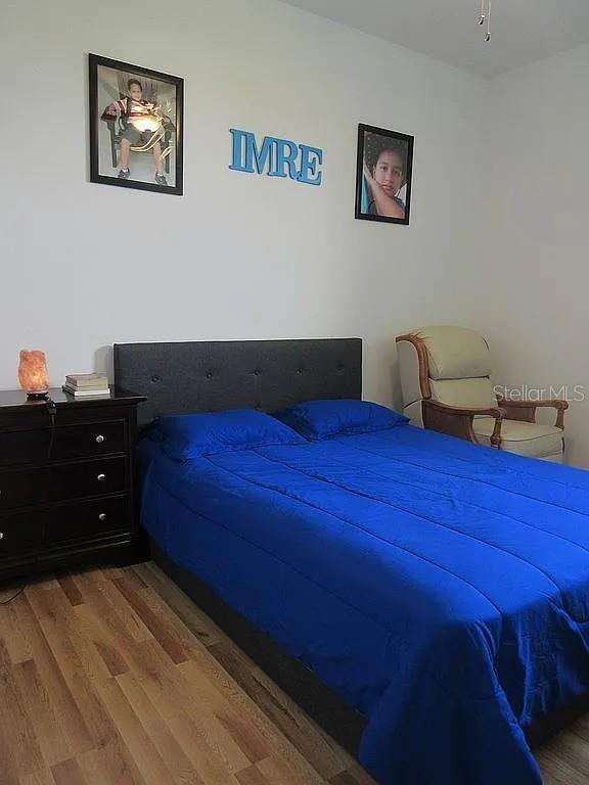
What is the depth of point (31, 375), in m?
2.734
